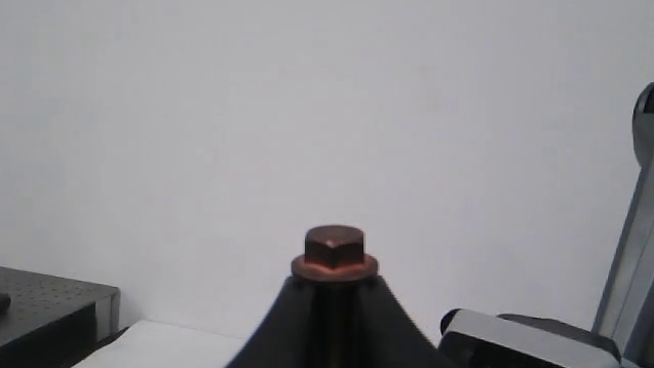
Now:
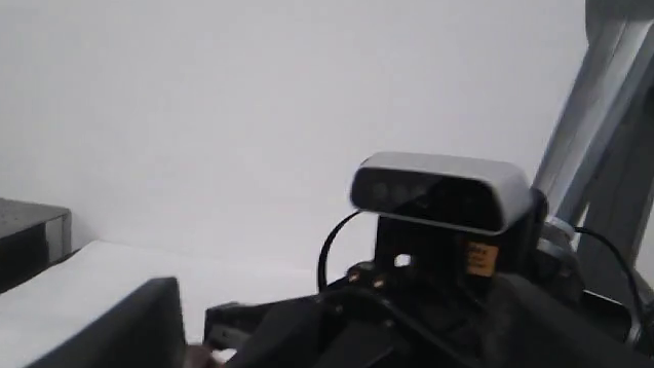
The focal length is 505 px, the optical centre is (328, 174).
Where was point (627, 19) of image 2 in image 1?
out of view
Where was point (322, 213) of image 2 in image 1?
hidden
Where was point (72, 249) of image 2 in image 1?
[119, 327]
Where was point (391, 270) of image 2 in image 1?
moved
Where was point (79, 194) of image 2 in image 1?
[129, 273]
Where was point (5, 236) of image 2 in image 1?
[59, 318]
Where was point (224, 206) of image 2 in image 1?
[267, 288]
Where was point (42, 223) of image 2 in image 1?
[92, 303]
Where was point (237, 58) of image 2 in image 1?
[285, 146]
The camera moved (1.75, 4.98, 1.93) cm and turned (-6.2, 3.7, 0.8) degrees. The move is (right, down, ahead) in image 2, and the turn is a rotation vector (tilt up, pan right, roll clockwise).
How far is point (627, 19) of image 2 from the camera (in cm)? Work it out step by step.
Match in image 1: out of view, so can't triangulate
Depth: about 39.3 cm
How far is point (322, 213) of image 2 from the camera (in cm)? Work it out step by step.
Match in image 1: hidden, so can't triangulate
Depth: about 83.7 cm
